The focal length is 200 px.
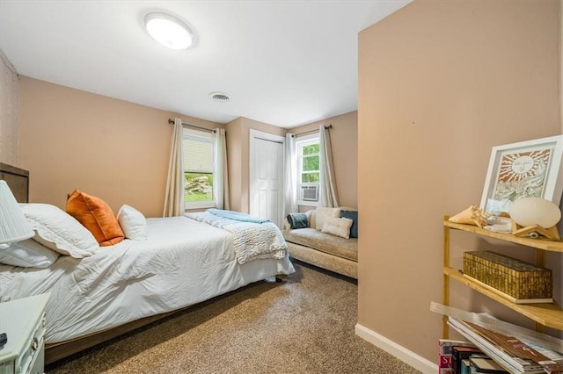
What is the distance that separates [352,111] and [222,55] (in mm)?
2273

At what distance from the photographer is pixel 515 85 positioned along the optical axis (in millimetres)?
1003

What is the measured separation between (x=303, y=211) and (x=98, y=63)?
3.63m

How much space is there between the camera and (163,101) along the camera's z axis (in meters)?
3.00

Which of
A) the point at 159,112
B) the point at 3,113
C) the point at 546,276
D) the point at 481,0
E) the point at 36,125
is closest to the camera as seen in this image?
the point at 546,276

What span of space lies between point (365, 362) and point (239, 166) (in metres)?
3.11

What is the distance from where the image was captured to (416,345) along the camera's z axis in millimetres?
1321

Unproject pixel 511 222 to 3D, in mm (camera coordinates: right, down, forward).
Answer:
(999, 155, 880)

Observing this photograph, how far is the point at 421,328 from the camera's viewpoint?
4.27 ft

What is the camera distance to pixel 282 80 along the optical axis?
240cm

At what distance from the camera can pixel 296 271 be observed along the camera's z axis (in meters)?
2.86

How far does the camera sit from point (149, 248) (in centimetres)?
162

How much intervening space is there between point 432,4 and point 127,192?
152 inches

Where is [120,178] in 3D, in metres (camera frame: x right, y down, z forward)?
(-2.35, -0.12, 2.95)

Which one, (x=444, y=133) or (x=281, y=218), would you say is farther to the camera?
(x=281, y=218)

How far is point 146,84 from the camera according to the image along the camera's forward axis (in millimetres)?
2508

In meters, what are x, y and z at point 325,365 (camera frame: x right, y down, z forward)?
(0.29, 1.17, 1.33)

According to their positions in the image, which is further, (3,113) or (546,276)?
(3,113)

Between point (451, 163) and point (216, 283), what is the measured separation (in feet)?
6.74

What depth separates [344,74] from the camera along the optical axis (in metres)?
2.26

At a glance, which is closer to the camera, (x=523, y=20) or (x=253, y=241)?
(x=523, y=20)

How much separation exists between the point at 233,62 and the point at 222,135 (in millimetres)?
1982

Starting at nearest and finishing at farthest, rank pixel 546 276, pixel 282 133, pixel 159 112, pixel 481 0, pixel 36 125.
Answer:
pixel 546 276, pixel 481 0, pixel 36 125, pixel 159 112, pixel 282 133
